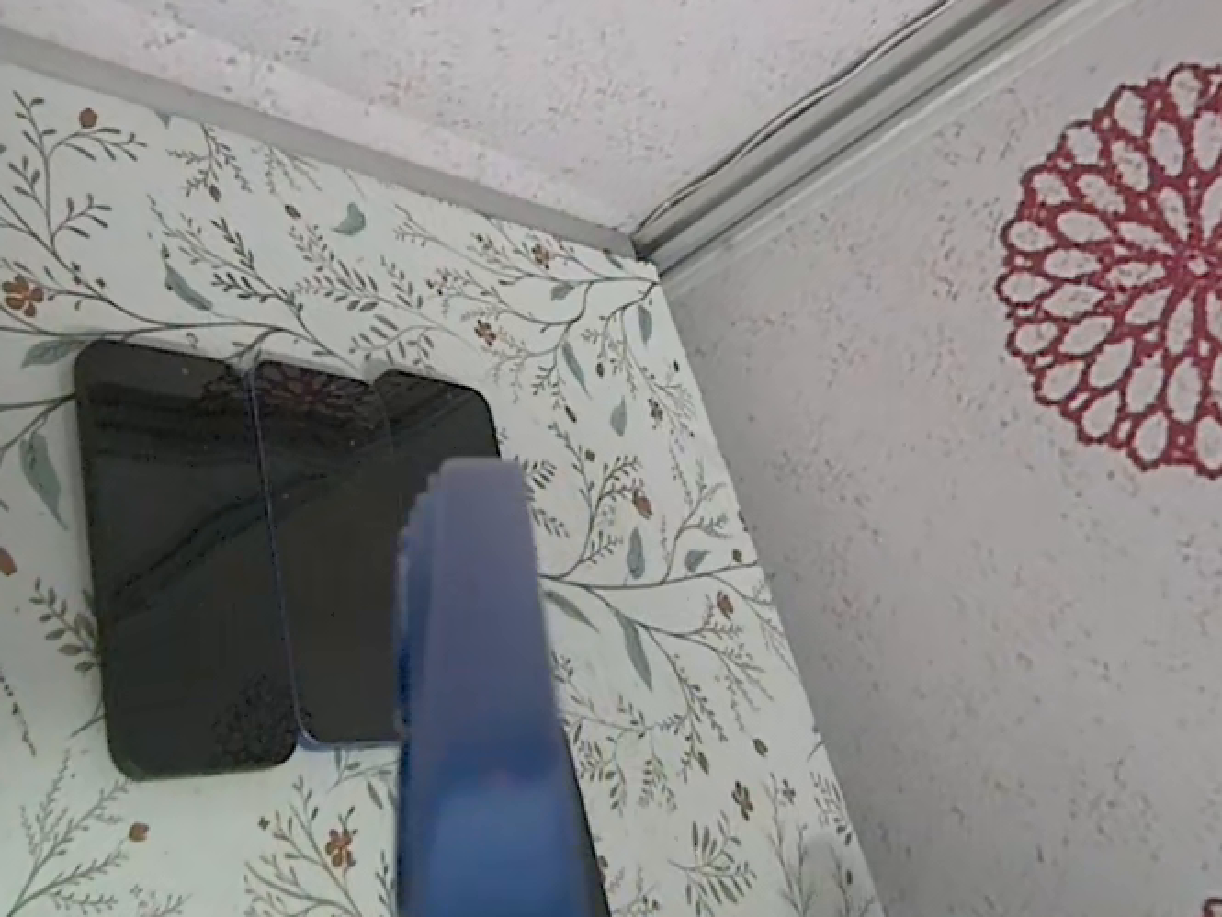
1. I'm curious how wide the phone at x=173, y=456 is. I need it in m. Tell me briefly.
That'd be about 0.066 m.
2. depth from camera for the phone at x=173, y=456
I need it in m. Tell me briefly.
Somewhere near 0.436 m.
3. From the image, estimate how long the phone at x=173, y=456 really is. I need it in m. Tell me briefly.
It measures roughly 0.141 m.
